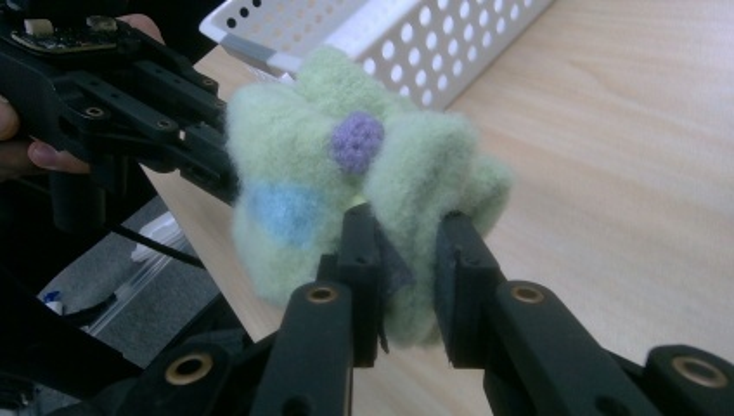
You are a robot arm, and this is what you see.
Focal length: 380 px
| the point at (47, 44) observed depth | 151 mm |
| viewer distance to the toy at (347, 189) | 97 mm |
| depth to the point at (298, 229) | 96 mm |
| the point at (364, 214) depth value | 92 mm |
